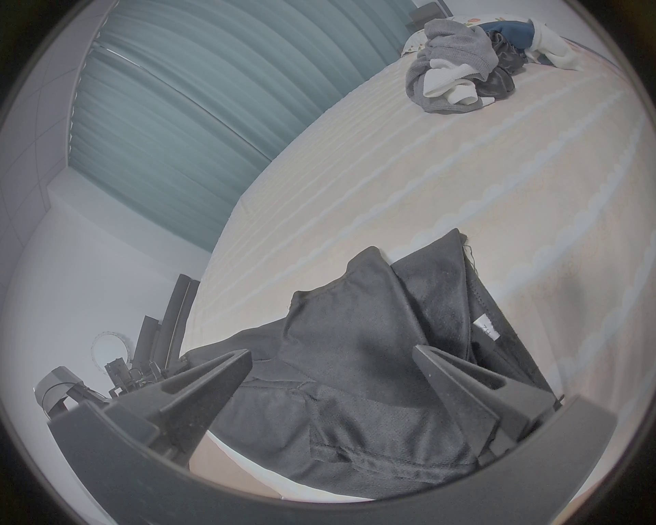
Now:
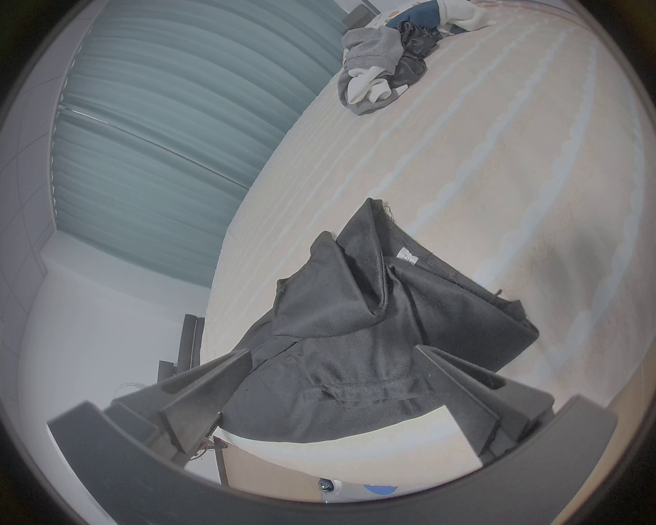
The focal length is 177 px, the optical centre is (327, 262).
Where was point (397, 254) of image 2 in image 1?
[475, 319]
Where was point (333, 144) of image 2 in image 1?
[390, 136]
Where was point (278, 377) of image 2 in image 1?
[275, 404]
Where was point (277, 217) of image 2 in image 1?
[302, 203]
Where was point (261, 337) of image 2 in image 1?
[260, 346]
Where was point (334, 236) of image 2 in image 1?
[387, 258]
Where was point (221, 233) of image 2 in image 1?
[232, 200]
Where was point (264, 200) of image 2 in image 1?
[287, 178]
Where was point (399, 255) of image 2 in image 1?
[477, 323]
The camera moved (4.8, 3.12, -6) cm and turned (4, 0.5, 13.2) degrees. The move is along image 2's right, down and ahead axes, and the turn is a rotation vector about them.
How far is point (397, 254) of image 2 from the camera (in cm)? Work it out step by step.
In image 1: (475, 319)
Lens distortion: too large to triangulate
Depth ≈ 16.2 cm
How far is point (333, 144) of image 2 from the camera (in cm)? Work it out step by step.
In image 1: (390, 136)
Lens distortion: too large to triangulate
Depth ≈ 36.3 cm
